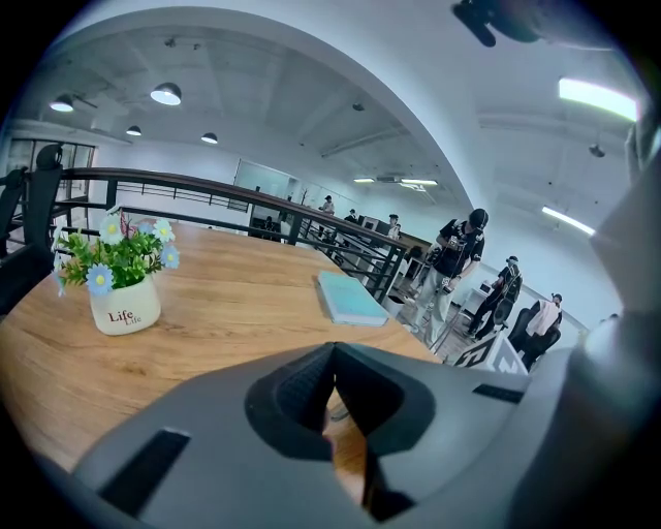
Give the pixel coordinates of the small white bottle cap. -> Not in frame.
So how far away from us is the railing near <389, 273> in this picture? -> 1.75 m.
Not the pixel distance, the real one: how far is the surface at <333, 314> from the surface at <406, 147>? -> 4.34 m.
